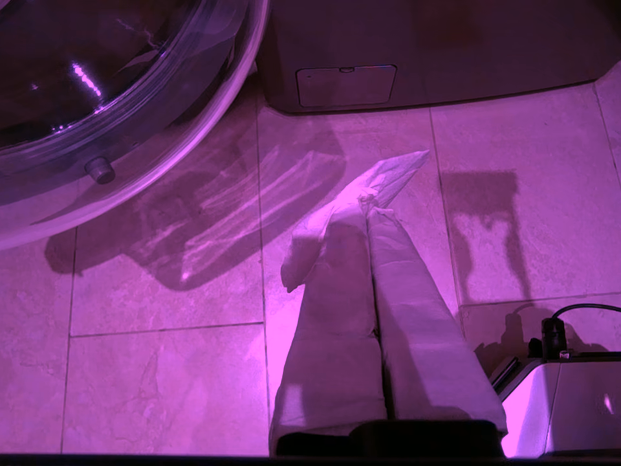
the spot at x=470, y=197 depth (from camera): 774 mm.
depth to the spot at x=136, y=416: 699 mm.
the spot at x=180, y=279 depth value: 756 mm.
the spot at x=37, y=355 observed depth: 730 mm.
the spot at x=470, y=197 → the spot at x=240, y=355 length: 505 mm.
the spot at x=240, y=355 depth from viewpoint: 719 mm.
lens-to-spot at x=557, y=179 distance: 775 mm.
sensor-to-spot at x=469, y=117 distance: 815 mm.
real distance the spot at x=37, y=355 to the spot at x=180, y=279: 272 mm.
